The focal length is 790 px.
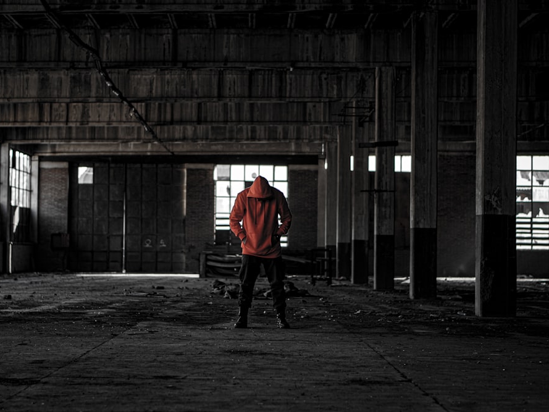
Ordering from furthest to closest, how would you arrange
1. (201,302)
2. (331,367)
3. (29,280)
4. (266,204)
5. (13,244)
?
(13,244)
(29,280)
(201,302)
(266,204)
(331,367)

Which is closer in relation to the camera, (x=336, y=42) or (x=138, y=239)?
(x=336, y=42)

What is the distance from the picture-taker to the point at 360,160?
26.2m

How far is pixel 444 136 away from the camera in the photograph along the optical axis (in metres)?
33.9

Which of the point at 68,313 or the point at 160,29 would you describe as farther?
the point at 160,29

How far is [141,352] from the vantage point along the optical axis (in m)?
7.41

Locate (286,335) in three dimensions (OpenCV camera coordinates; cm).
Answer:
(15, 152, 925)

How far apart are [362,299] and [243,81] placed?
8117 millimetres

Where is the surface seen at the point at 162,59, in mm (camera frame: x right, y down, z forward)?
(-2676, -3504, 18754)

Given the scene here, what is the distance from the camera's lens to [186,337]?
8.88 meters

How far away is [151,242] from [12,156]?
8191 millimetres

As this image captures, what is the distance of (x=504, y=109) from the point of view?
1224 cm

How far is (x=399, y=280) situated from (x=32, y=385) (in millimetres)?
27780

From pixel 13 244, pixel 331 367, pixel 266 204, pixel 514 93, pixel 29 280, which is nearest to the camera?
pixel 331 367

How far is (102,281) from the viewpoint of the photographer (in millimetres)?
28741

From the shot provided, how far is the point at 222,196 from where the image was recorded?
130ft

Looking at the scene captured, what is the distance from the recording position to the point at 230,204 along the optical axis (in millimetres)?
39999

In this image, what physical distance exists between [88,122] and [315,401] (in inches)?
963

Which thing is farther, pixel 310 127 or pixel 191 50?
pixel 310 127

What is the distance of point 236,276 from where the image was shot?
33.1 metres

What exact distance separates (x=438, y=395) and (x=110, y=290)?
17.4 meters

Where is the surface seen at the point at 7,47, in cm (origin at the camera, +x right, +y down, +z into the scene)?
(-647, -382, 1888)

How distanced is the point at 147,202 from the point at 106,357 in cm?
3374
